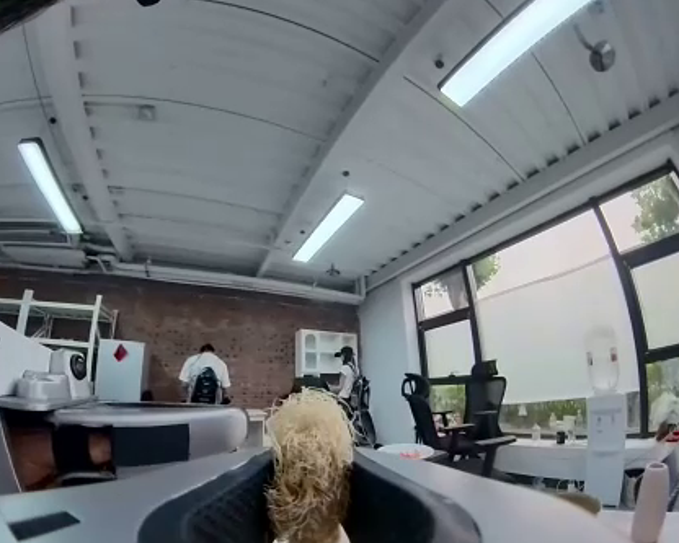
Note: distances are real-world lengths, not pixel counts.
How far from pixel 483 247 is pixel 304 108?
2455 millimetres

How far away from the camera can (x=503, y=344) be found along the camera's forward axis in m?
2.499

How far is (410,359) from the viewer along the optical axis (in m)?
3.205

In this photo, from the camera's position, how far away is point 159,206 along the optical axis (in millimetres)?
2224

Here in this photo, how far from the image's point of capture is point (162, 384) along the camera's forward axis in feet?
7.842

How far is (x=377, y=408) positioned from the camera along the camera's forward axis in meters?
3.315

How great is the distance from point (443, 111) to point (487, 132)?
0.452 m

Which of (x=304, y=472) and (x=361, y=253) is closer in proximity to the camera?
(x=304, y=472)

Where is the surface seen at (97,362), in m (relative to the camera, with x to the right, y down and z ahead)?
(-2.505, 0.811, 1.731)

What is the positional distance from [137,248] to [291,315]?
2.421 m

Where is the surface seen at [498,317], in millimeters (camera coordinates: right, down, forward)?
(1882, 461, 2646)

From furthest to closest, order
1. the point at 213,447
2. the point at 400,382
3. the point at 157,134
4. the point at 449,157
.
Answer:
the point at 400,382 → the point at 449,157 → the point at 157,134 → the point at 213,447

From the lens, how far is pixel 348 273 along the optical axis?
414.3cm

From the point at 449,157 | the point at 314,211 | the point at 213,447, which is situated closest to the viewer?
the point at 213,447

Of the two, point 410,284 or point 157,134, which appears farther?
point 410,284

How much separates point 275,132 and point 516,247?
2.735 metres

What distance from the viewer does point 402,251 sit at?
142.10 inches

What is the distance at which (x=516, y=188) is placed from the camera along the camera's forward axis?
232.3 centimetres

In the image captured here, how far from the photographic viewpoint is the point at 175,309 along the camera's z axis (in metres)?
2.891

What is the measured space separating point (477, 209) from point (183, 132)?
9.614ft

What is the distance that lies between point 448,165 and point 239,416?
255.3cm

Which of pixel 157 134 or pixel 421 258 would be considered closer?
pixel 157 134

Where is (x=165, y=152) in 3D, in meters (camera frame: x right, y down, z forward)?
(-1.375, -1.051, 1.725)
